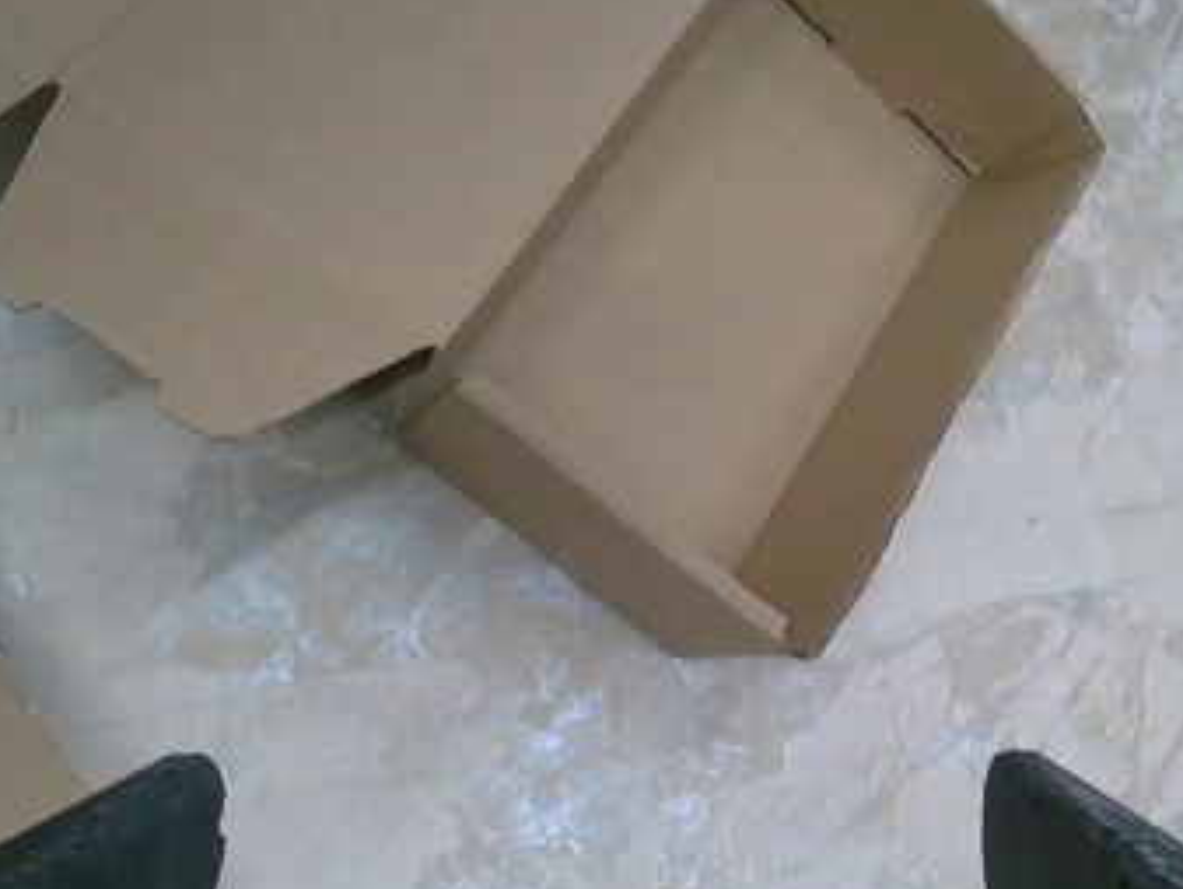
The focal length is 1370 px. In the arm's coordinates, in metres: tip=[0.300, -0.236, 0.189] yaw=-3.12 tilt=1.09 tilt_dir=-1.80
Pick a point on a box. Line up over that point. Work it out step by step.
Box: pixel (428, 19)
Spot straight below the gripper: (294, 814)
Error right in the image ≈ 0.011 m
Error up in the image ≈ 0.168 m
Image right, in the arm's axes = (cos(yaw), sin(yaw)) = (cos(-3.12), sin(-3.12)) = (-1.000, -0.022)
Image up, in the arm's axes = (-sin(yaw), cos(yaw)) = (0.022, -1.000)
Move = error right × image right + error up × image up = 0.011 × (-1.000, -0.022) + 0.168 × (0.022, -1.000) = (-0.007, -0.168) m
Target = tip + move = (0.300, -0.236) + (-0.007, -0.168) = (0.293, -0.404) m
Distance to move = √((-0.007)² + (-0.168)²) = 0.168 m
Already lined up (within 0.02 m)? 0.168 ≥ 0.02, so no
